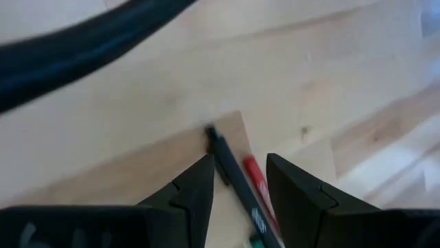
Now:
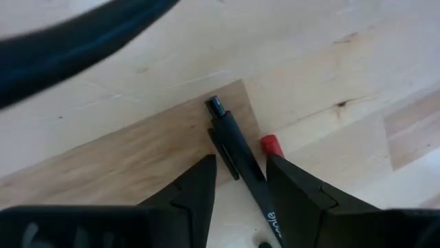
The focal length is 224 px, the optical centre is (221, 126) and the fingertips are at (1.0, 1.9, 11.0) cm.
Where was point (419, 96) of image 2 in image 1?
[355, 124]
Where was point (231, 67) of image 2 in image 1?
[229, 101]
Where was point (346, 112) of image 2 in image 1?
[307, 136]
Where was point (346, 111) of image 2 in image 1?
[306, 135]
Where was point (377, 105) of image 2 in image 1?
[327, 131]
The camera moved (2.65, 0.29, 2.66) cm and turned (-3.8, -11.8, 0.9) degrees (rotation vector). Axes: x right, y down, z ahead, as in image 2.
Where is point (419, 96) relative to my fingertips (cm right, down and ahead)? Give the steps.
Same point in image 1: (355, 124)
Lens distortion: small
Corrected for the turn = (355, 124) rotated by (3.8, 11.8, -0.9) degrees = (428, 105)
Shift in x = 428 - 419 = 9 px, too small to triangulate
Estimated depth ≈ 12.5 cm
Right of the camera ≈ 11.2 cm
Down from the camera ≈ -1.7 cm
From the fingertips = (right, down, depth) - fingertips = (11.2, -1.7, 12.5) - (1.0, 1.9, 11.0) = (10.2, -3.6, 1.5) cm
Would closing now pinch that exact spot? no
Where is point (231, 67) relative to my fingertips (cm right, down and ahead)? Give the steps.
Same point in image 1: (229, 101)
Lens distortion: small
Corrected for the turn = (229, 101) rotated by (3.8, 11.8, -0.9) degrees = (276, 84)
Shift in x = 276 - 231 = 45 px
Pixels from centre = 276 - 221 = 55 px
Depth = (focal length · move right - pixels from centre · move ahead) / shift = (224 · 2.65 - 55 · 2.66) / 45 = (593.6 - 146.3) / 45 = 447.3 / 45 = 9.9 cm
Right of the camera = (x - centre x) · depth / focal length = (231 - 221) · 9.9 / 224 = 0.4 cm
Down from the camera = (y - centre y) · depth / focal length = (67 - 126) · 9.9 / 224 = -2.6 cm
From the fingertips = (right, down, depth) - fingertips = (0.4, -2.6, 9.9) - (1.0, 1.9, 11.0) = (-0.6, -4.5, -1.1) cm
Would closing now pinch that exact spot? no
